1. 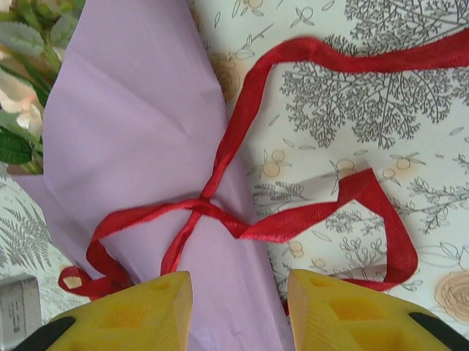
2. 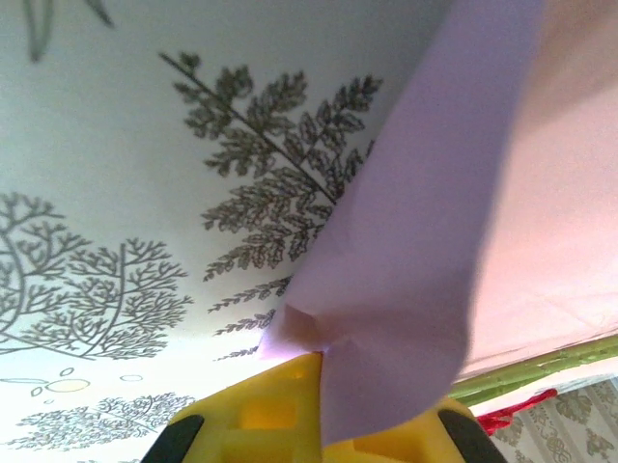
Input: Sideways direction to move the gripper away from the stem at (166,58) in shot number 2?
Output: right
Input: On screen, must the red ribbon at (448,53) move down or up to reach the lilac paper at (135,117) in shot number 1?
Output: down
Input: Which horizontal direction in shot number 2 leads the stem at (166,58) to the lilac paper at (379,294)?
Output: right
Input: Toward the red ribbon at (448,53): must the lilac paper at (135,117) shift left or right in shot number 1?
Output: right
